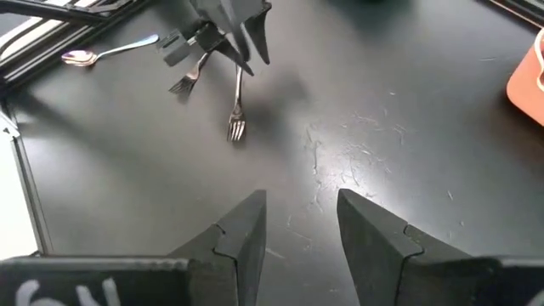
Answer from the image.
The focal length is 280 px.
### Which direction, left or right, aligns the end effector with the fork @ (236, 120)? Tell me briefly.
Left.

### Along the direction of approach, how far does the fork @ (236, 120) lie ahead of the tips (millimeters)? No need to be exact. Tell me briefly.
303 millimetres or so.

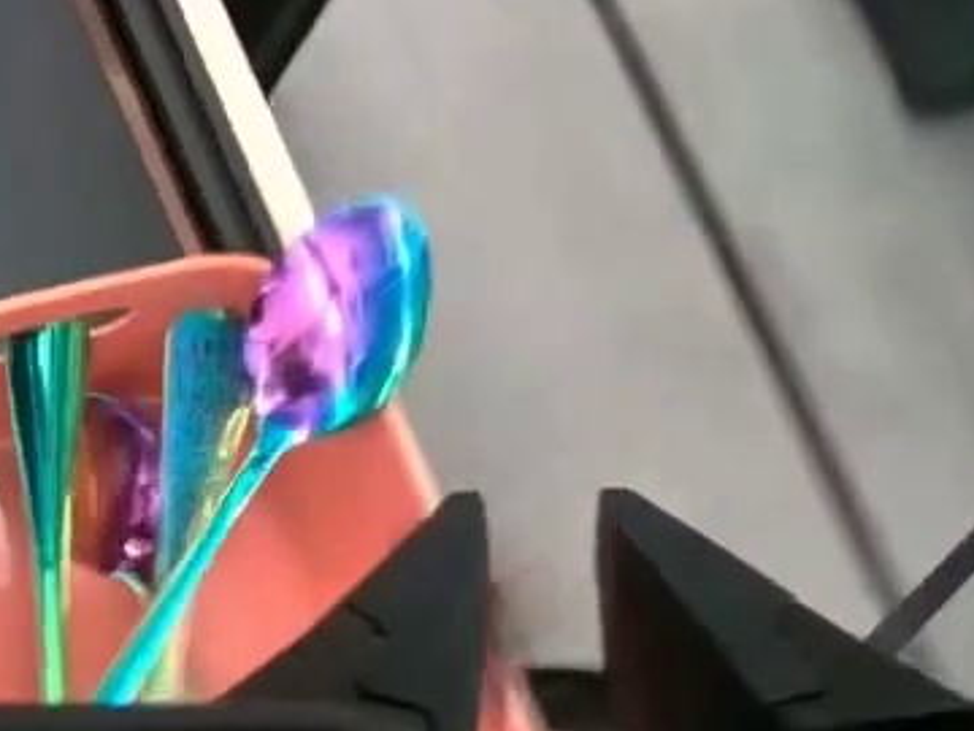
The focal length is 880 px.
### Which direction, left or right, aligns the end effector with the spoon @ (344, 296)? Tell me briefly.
Left.

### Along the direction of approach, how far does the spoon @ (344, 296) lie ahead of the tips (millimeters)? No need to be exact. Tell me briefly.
100 millimetres or so.

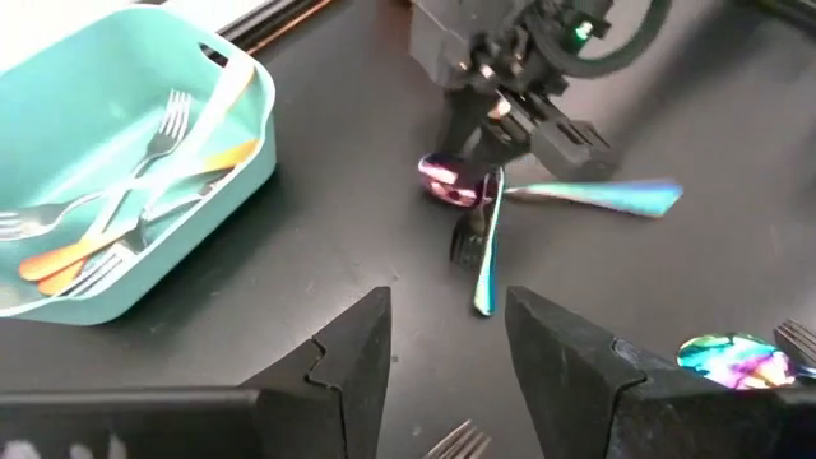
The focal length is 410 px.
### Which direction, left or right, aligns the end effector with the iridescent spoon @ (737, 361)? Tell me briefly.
Right.

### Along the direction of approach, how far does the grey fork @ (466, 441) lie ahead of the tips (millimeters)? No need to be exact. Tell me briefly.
102 millimetres or so.

